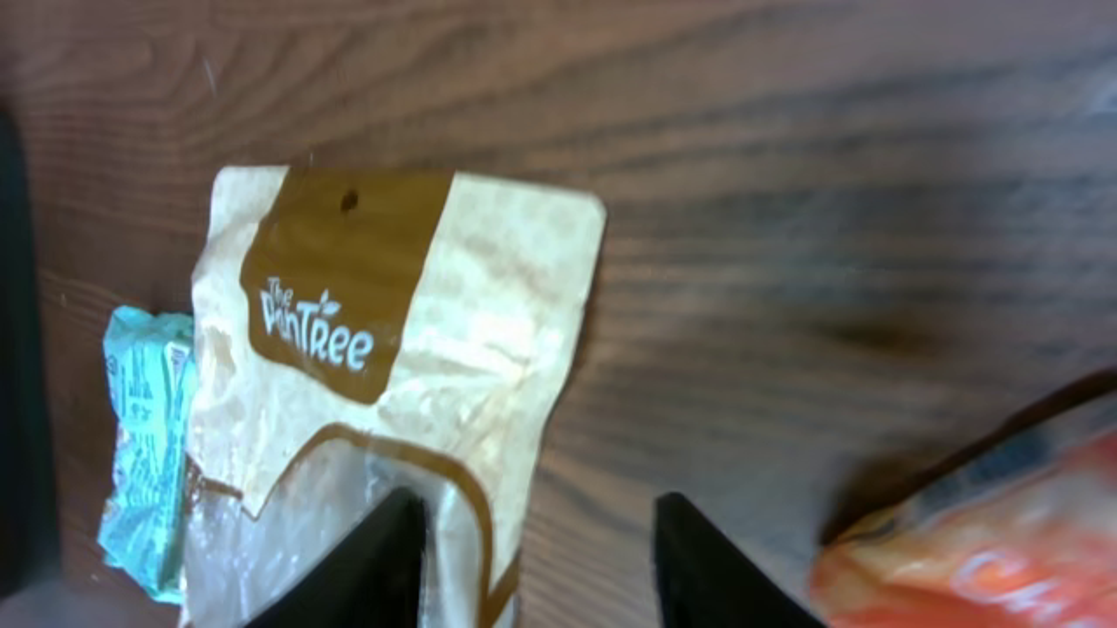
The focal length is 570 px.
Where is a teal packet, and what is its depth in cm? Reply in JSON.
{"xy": [149, 341], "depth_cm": 24.7}
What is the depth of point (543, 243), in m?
0.147
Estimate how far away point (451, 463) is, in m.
0.156
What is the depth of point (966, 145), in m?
0.108
